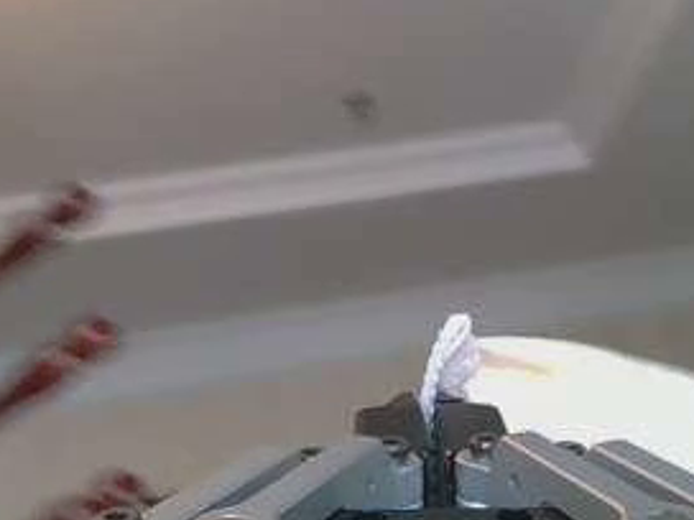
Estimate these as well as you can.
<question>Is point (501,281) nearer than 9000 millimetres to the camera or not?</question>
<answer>Yes</answer>
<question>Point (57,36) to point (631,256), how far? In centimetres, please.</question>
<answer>Around 243.3 centimetres, point to point.</answer>
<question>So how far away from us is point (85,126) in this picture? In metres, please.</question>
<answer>Roughly 2.479 metres.</answer>
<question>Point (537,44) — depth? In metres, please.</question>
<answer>Around 2.497 metres.</answer>
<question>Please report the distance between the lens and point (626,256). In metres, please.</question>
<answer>It's about 3.797 metres away.</answer>
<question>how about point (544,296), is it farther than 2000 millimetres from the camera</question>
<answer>Yes</answer>
